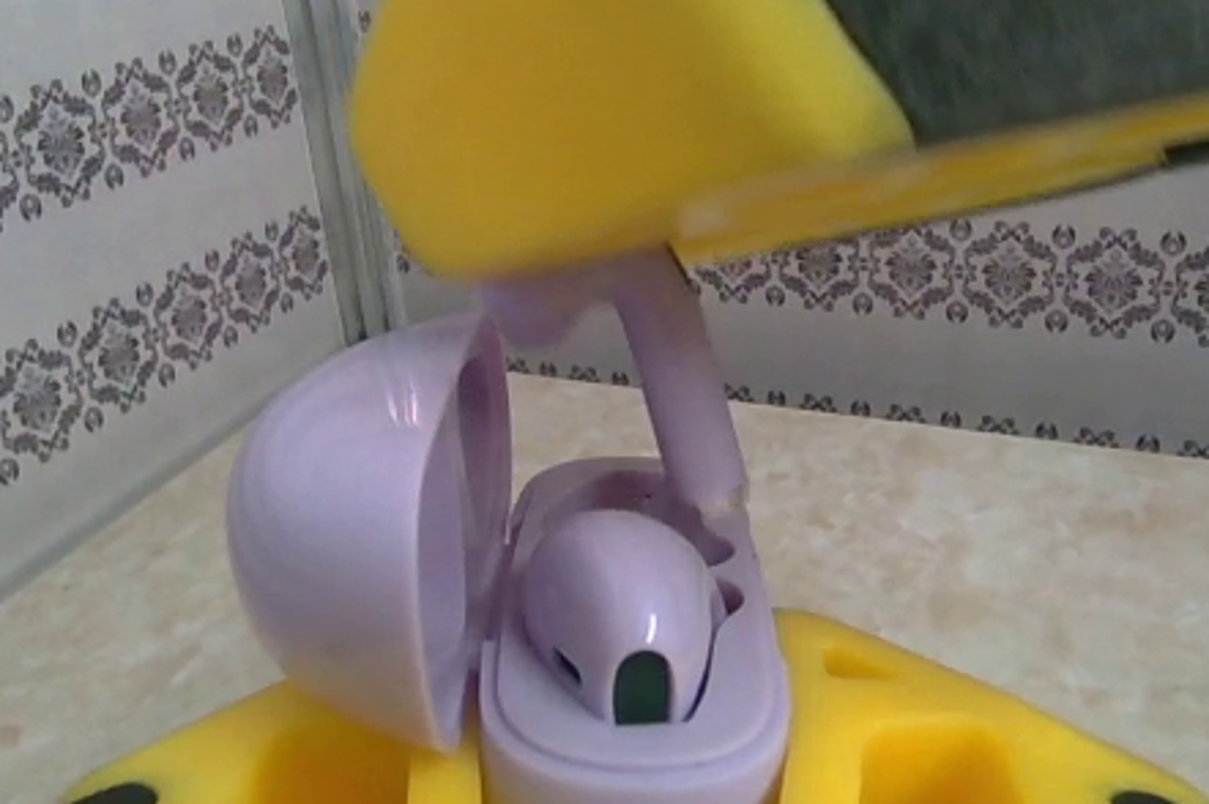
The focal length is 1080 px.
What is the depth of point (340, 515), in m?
0.064
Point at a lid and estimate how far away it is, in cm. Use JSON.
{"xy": [370, 493], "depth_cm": 6.4}
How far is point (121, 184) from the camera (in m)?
0.645
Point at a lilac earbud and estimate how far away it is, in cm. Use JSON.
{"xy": [625, 608], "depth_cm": 6.6}
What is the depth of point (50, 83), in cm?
59.4
